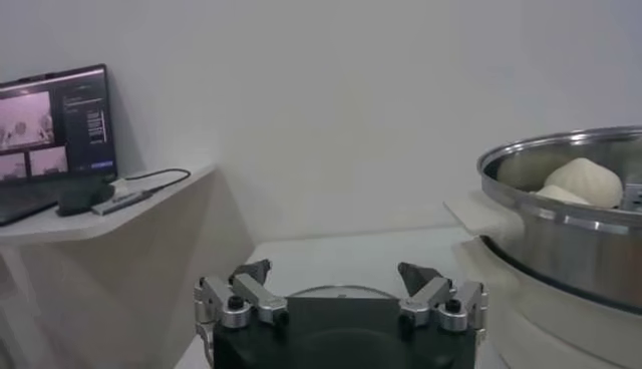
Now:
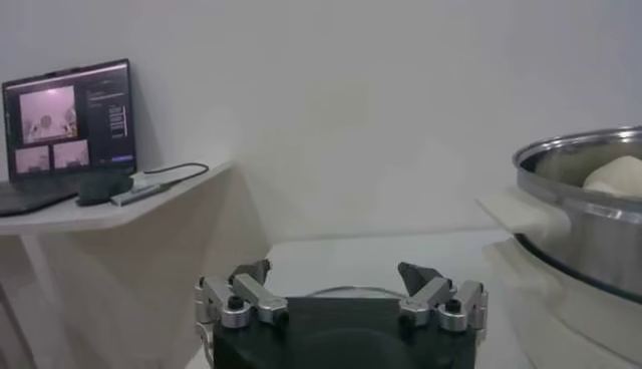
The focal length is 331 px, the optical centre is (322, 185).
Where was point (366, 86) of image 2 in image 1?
[344, 90]
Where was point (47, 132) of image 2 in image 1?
[23, 139]
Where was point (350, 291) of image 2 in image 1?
[332, 290]
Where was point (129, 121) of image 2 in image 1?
[108, 127]
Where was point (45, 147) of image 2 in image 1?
[21, 155]
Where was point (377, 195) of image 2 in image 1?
[357, 195]
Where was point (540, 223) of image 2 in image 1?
[497, 226]
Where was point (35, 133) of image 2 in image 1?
[9, 140]
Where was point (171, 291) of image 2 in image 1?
[156, 294]
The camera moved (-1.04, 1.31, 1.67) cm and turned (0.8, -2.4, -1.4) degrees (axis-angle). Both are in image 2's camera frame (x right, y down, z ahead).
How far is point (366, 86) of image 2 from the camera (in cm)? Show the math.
Match in image 1: (344, 90)
Lens distortion: small
Without the rotation = (344, 90) rotated by (-0.8, 2.4, 1.4) degrees = (360, 95)
Parallax in y = 95 − 86 = 9 px, too small to triangulate
Estimated depth ≈ 65.5 cm
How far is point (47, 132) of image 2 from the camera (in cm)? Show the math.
Match in image 1: (23, 139)
Lens distortion: small
Without the rotation = (23, 139) rotated by (-0.8, 2.4, 1.4) degrees = (49, 138)
Parallax in y = 138 − 132 = 6 px, too small to triangulate
Estimated depth ≈ 78.9 cm
